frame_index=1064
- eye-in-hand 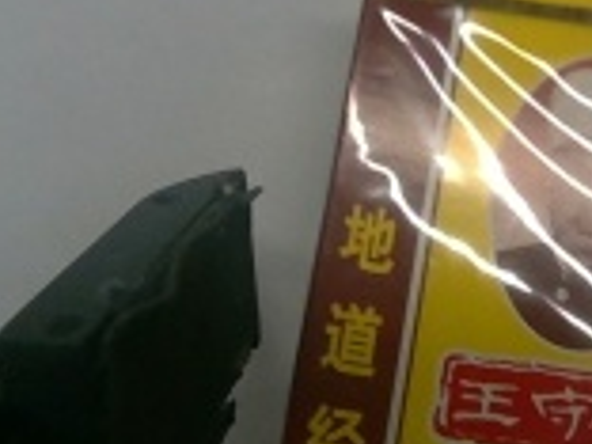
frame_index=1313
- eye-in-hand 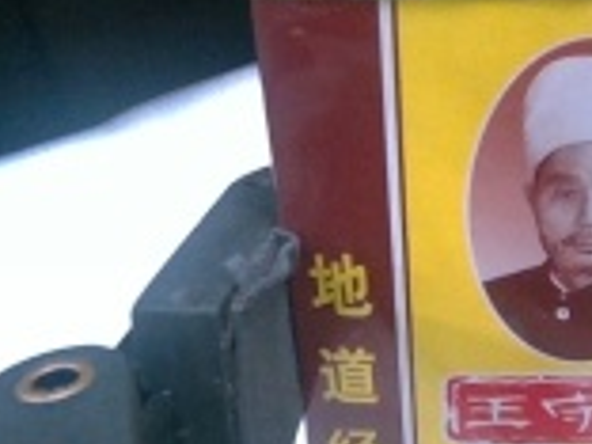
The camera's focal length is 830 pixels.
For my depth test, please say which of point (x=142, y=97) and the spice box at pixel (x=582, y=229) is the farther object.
Point (x=142, y=97).
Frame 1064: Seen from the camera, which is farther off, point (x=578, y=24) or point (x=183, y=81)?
Point (x=183, y=81).
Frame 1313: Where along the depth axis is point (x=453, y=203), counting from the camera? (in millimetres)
Approx. 78 millimetres.
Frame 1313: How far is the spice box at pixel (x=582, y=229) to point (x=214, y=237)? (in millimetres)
Approx. 36 millimetres.
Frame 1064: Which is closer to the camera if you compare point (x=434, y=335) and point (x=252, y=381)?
Point (x=434, y=335).
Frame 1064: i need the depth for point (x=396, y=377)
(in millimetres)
Approx. 90 millimetres.
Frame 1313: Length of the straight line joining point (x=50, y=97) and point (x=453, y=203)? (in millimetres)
Approx. 1145 millimetres.
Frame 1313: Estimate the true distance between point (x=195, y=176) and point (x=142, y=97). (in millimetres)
Approx. 912 millimetres.
